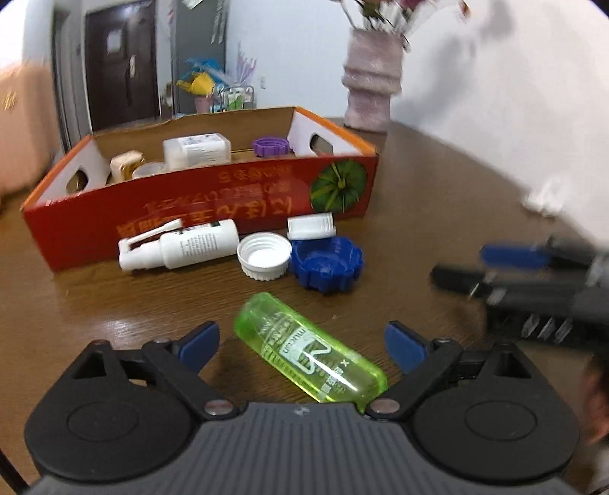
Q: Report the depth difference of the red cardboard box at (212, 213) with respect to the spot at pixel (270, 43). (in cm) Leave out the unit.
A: -118.0
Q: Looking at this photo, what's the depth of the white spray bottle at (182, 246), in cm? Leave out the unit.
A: 19.5
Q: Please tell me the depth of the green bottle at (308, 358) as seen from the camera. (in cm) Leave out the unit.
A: 12.8
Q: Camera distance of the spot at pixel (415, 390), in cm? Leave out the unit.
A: 6.4
